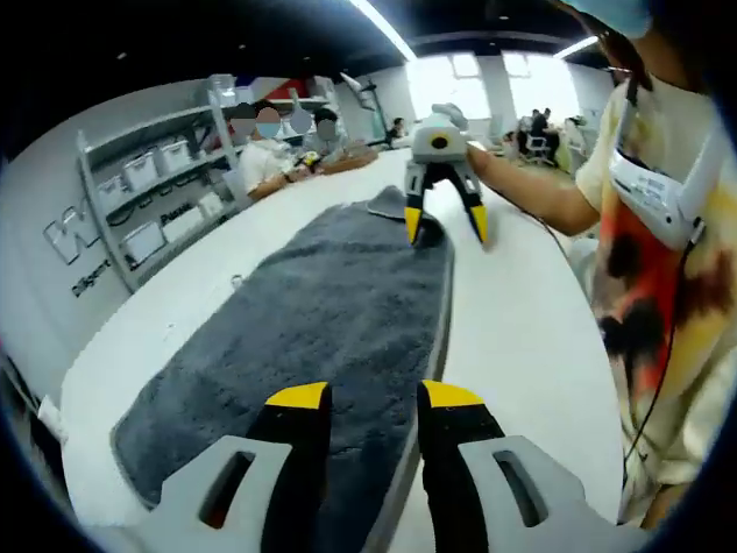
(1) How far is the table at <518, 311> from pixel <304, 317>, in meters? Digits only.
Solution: 0.226
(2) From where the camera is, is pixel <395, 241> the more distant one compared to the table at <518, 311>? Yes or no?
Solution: Yes
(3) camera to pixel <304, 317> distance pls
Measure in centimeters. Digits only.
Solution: 27.0
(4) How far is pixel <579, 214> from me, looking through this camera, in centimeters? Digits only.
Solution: 28.4
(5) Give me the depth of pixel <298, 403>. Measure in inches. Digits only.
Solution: 3.5
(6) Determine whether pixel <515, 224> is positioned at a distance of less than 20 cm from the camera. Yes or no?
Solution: No
